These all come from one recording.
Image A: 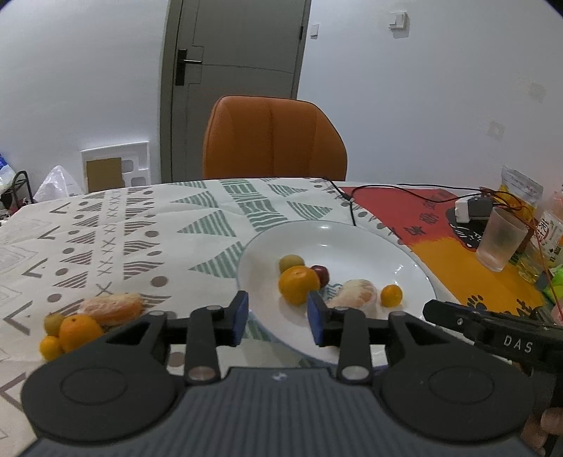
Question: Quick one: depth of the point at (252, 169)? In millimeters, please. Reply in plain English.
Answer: The point at (252, 169) has a depth from the camera of 730 millimeters.

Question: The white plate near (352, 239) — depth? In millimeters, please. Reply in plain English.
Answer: The z-distance from the camera to the white plate near (352, 239) is 315 millimeters.

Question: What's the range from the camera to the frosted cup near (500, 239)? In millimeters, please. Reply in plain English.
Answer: The camera is separated from the frosted cup near (500, 239) by 336 millimeters.

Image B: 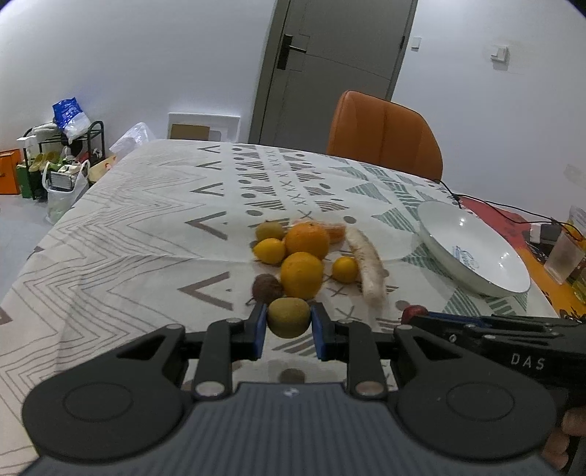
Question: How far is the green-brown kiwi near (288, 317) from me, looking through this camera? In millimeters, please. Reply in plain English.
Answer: Measured from the camera, the green-brown kiwi near (288, 317) is 131 millimeters away.

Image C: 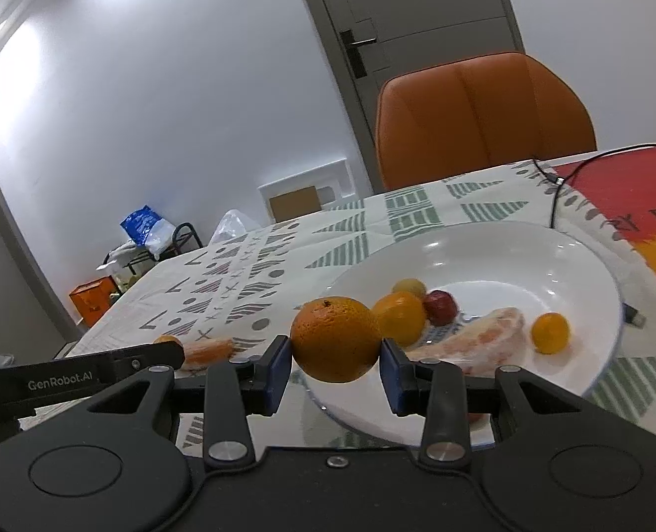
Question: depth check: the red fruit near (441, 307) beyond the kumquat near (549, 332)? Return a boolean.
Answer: True

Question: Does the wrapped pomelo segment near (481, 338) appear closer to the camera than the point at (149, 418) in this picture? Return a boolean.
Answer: False

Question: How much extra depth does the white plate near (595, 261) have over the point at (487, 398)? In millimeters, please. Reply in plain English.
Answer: The camera's distance to the white plate near (595, 261) is greater than its distance to the point at (487, 398) by 106 millimeters.

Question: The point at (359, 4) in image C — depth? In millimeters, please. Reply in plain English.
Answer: From where the picture was taken, the point at (359, 4) in image C is about 1305 millimeters away.

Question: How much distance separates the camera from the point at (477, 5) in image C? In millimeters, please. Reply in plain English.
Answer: The estimated depth of the point at (477, 5) in image C from the camera is 1222 millimeters.

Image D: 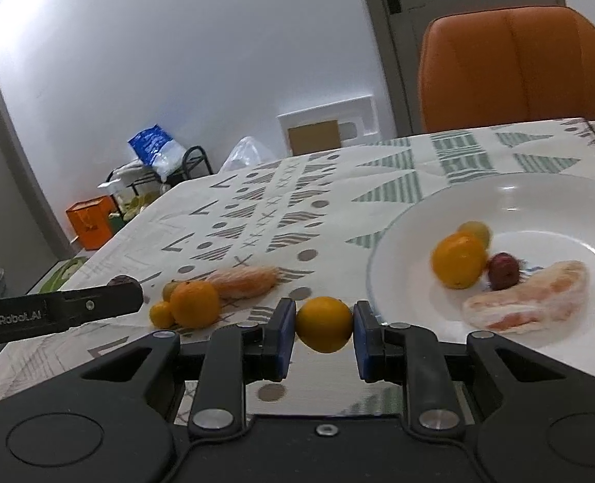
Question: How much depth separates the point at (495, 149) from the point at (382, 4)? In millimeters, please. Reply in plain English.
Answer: The depth offset of the point at (382, 4) relative to the point at (495, 149) is 966 millimeters.

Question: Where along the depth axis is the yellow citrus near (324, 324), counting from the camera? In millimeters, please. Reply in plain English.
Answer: The yellow citrus near (324, 324) has a depth from the camera of 124 millimeters.

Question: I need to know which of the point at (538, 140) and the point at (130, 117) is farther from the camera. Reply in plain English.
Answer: Between the point at (538, 140) and the point at (130, 117), the object deeper in the scene is the point at (130, 117).

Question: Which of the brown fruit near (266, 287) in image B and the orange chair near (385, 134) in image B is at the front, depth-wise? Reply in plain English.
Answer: From the camera's viewpoint, the closer of the brown fruit near (266, 287) in image B and the orange chair near (385, 134) in image B is the brown fruit.

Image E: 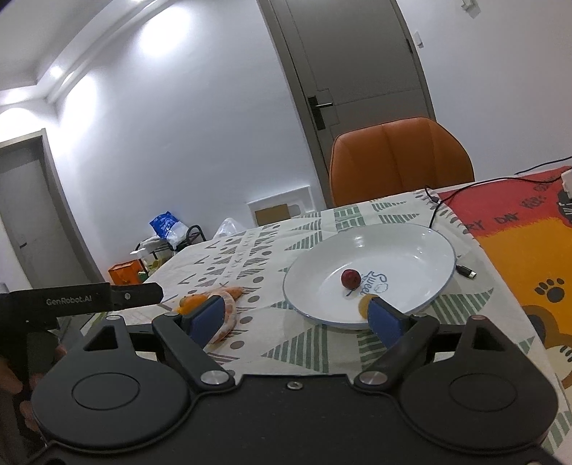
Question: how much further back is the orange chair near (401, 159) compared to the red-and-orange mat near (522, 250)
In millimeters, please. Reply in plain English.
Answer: Relative to the red-and-orange mat near (522, 250), the orange chair near (401, 159) is further back by 536 millimeters.

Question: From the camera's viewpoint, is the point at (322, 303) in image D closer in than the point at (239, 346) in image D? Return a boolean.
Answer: False

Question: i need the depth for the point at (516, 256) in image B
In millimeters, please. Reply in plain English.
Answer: Seen from the camera, the point at (516, 256) in image B lies at a depth of 317 millimeters.

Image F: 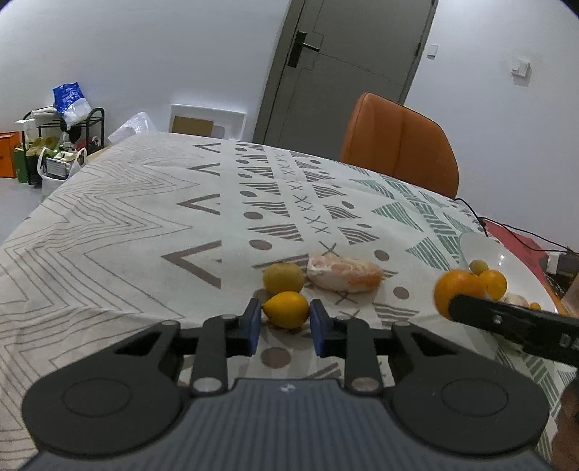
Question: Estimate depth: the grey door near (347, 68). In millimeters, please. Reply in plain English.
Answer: The distance between the camera and the grey door near (347, 68) comes out to 1330 millimeters.

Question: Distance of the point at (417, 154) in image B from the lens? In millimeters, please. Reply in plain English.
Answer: Measured from the camera, the point at (417, 154) in image B is 842 millimeters away.

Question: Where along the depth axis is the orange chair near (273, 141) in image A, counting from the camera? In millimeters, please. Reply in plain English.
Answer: The depth of the orange chair near (273, 141) in image A is 766 millimeters.

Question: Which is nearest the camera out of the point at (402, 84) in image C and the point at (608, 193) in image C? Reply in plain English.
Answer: Looking at the point at (402, 84) in image C and the point at (608, 193) in image C, the camera sits closer to the point at (608, 193) in image C.

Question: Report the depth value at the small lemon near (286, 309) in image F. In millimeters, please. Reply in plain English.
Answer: The small lemon near (286, 309) in image F has a depth from the camera of 153 millimeters.

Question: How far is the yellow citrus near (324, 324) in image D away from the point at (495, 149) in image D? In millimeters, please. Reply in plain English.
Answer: The real-world distance between the yellow citrus near (324, 324) in image D and the point at (495, 149) in image D is approximately 363 millimeters.

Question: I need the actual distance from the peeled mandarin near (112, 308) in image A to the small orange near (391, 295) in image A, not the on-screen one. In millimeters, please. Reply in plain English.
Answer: The peeled mandarin near (112, 308) in image A and the small orange near (391, 295) in image A sit about 268 millimeters from each other.

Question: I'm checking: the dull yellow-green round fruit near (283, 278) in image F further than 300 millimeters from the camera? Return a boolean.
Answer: False

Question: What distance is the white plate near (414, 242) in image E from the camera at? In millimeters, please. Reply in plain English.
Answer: The picture puts the white plate near (414, 242) in image E at a depth of 325 millimeters.

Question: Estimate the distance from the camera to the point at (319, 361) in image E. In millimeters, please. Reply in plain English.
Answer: The camera is separated from the point at (319, 361) in image E by 234 millimeters.

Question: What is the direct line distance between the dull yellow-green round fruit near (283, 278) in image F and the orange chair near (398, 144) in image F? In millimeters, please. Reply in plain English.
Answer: The straight-line distance between the dull yellow-green round fruit near (283, 278) in image F and the orange chair near (398, 144) in image F is 723 millimeters.

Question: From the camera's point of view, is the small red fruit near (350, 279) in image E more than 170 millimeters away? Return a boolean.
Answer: True

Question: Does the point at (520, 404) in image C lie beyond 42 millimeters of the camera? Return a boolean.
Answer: True

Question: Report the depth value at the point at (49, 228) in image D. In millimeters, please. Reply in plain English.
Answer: The camera is separated from the point at (49, 228) in image D by 2365 millimeters.

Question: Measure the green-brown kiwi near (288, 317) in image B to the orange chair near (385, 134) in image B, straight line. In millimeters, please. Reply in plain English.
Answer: The green-brown kiwi near (288, 317) in image B and the orange chair near (385, 134) in image B are 857 millimeters apart.

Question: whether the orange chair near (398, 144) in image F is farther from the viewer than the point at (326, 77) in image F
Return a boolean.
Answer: False

